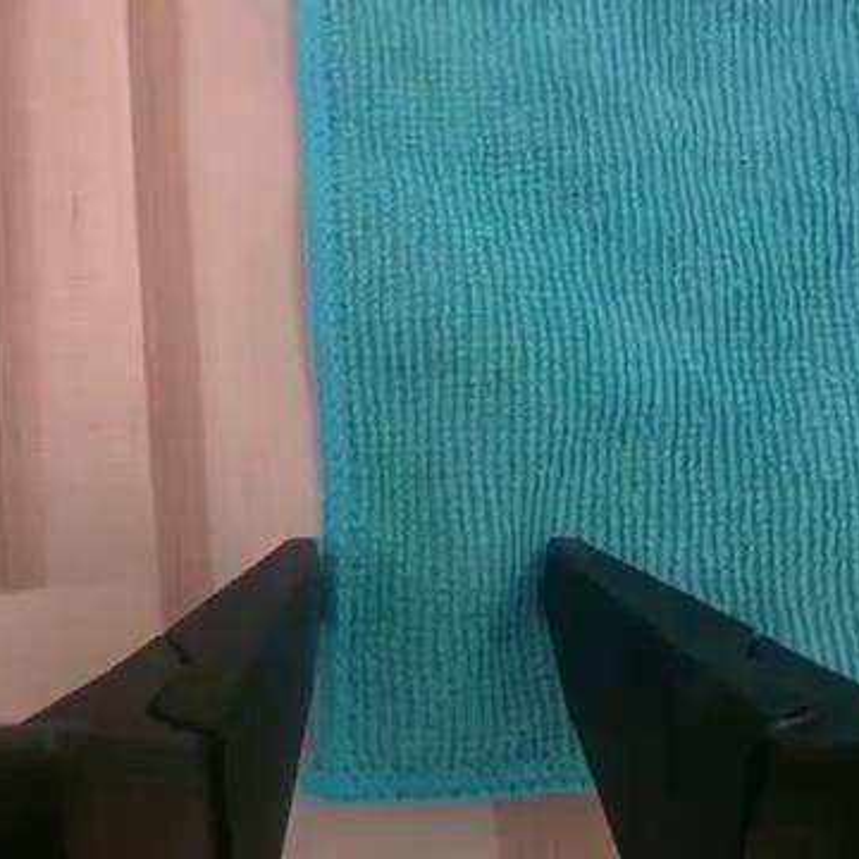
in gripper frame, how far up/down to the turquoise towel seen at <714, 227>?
4.5 cm up
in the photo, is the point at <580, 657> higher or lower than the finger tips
lower
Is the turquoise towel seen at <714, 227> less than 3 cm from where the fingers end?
no
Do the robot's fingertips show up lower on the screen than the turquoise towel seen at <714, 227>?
yes
